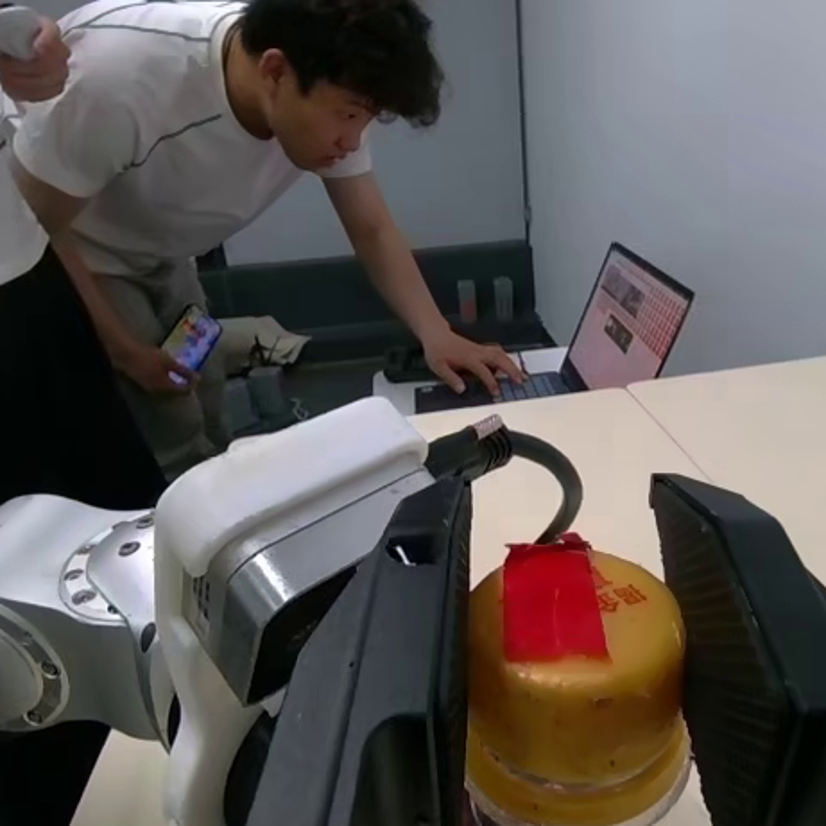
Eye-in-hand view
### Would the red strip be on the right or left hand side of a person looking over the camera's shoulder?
Right

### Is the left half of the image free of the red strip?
Yes

